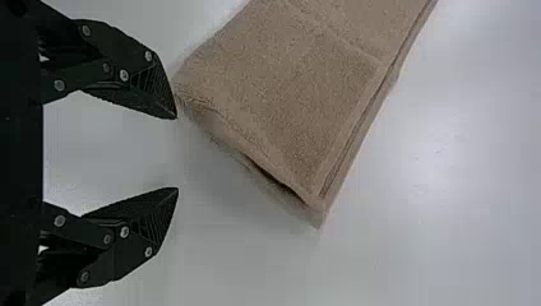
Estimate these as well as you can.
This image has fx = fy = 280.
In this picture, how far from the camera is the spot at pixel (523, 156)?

Approximately 22.7 inches

